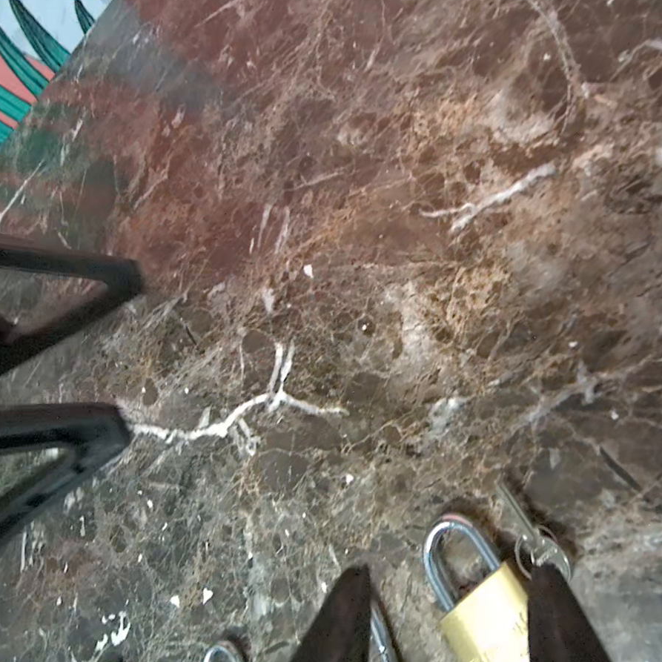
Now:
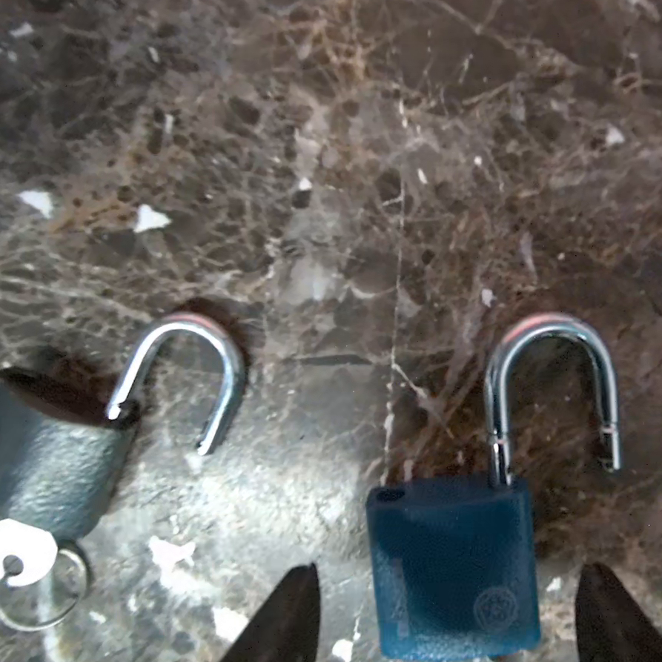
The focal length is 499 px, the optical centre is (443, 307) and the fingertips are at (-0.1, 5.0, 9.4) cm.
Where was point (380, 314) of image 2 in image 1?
[287, 613]
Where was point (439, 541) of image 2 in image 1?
out of view
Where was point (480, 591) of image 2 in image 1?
out of view
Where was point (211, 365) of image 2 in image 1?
out of view
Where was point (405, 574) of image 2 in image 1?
out of view
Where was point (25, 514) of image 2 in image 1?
out of view
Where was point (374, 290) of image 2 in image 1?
[282, 600]
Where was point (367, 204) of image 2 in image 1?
[271, 555]
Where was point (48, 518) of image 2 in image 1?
out of view
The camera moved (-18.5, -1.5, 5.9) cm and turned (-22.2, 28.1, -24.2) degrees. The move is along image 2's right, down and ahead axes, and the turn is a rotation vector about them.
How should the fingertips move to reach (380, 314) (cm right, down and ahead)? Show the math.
Same point in image 1: (287, 613)
Lens distortion: small
Without the rotation = (287, 613) rotated by (22.2, -28.1, 24.2) degrees = (-120, 292)
Shift in x = -120 - 380 = -500 px
Pixels from centre = -120 - 443 = -563 px
Depth = (focal length * move right - pixels from centre * move ahead) / shift = (499 * (-18.5) - (-563) * 5.9) / (-500) = (-9231.5 - (-3321.7)) / (-500) = -5909.8 / (-500) = 11.8 cm
Right of the camera = (x - centre x) * depth / focal length = (380 - 443) * 11.8 / 499 = -1.5 cm
Down from the camera = (y - centre y) * depth / focal length = (314 - 307) * 11.8 / 499 = 0.2 cm
From the fingertips = (right, down, depth) - fingertips = (-1.5, 0.2, 11.8) - (-0.1, 5.0, 9.4) = (-1.4, -4.8, 2.4) cm
Is that point where the fingertips would close? no
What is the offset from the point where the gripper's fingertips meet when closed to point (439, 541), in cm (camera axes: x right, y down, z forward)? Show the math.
Same point in image 1: out of view, so can't triangulate
Depth: about 10.9 cm
Right of the camera: about -0.1 cm
Down from the camera: about 4.8 cm
From the fingertips = (right, down, depth) - fingertips = (-0.1, 4.8, 10.9) - (-0.1, 5.0, 9.4) = (0.0, -0.2, 1.5) cm
Is that point where the fingertips would close? maybe
